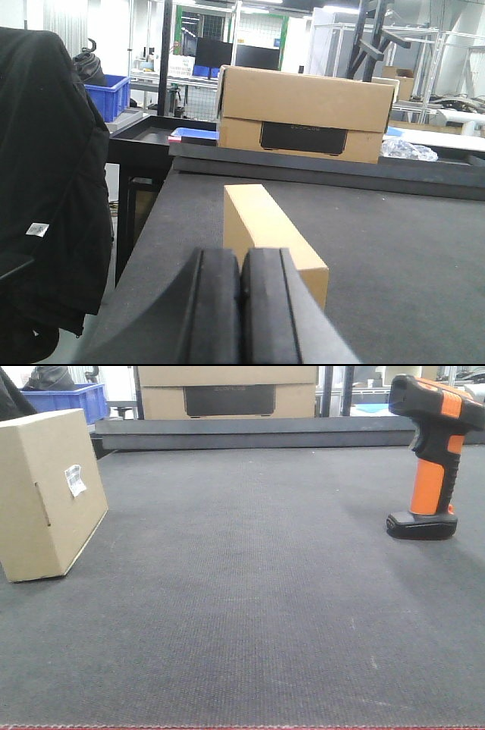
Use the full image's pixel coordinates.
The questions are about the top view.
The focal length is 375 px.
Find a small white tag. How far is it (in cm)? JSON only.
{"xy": [36, 228], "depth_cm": 83.6}
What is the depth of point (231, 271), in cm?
9.4
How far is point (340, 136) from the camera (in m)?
1.052
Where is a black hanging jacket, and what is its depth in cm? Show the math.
Location: (46, 175)
Edge pixels: (56, 35), (56, 346)
Apparent size = 346 − 35 = 311 px
Actual size ≈ 77.3 cm
Depth = focal length × actual size / apparent size = 375 × 77.3 / 311 = 93.2 cm
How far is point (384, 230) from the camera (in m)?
0.796
